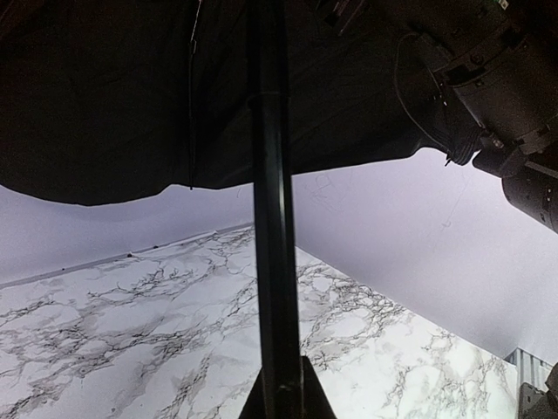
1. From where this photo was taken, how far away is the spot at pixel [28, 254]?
37.8 cm.
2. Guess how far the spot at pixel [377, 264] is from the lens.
65.0 cm.
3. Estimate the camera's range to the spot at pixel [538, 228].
41.4 cm.
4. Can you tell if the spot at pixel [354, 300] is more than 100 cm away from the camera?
No.
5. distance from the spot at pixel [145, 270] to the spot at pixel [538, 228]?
74.4 cm.
